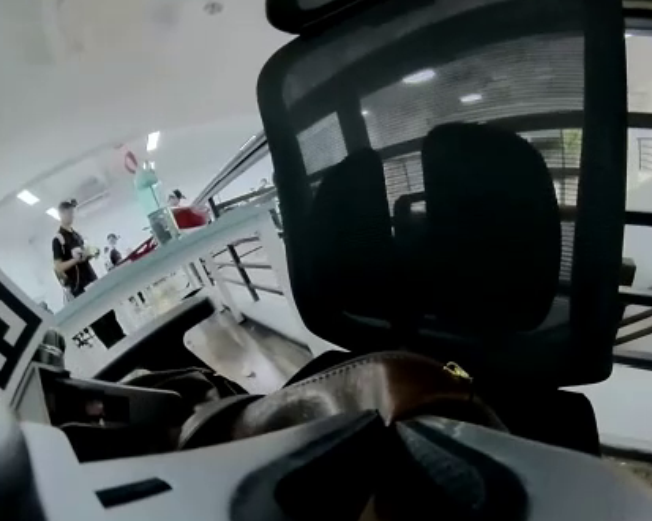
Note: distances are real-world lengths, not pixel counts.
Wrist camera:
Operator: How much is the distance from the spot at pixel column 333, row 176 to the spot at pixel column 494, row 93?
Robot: About 8.4 in
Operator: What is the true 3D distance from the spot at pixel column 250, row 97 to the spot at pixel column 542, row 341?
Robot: About 166.9 in
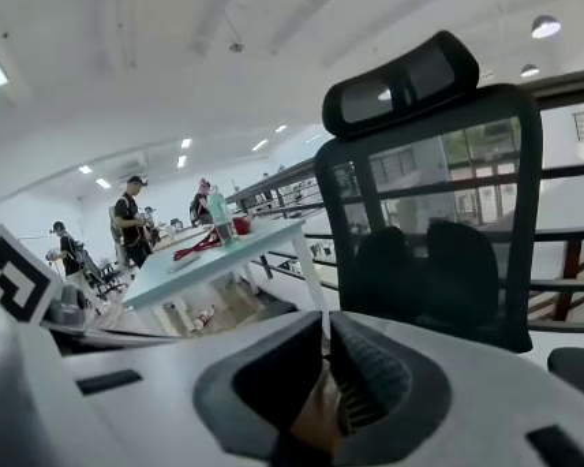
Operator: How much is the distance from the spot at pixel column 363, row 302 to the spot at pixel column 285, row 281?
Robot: About 56.3 in
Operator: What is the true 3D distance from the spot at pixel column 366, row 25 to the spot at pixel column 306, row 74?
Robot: About 62.2 in
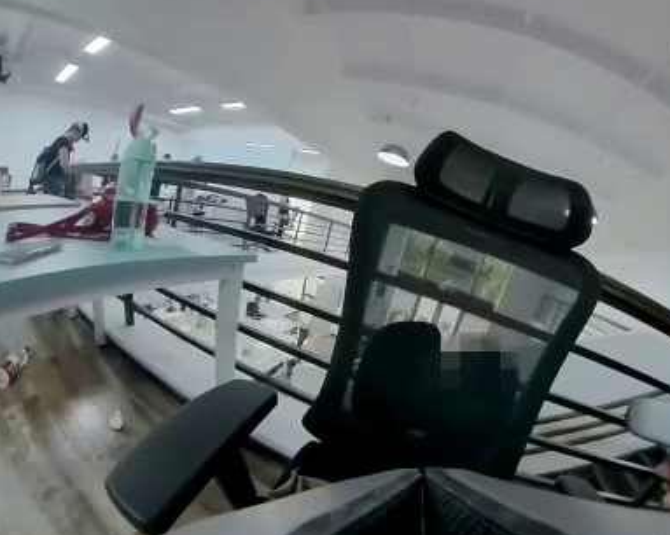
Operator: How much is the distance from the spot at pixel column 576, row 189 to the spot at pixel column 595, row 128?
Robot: About 151.3 in
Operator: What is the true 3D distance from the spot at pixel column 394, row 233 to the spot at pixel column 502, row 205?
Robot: About 8.6 in
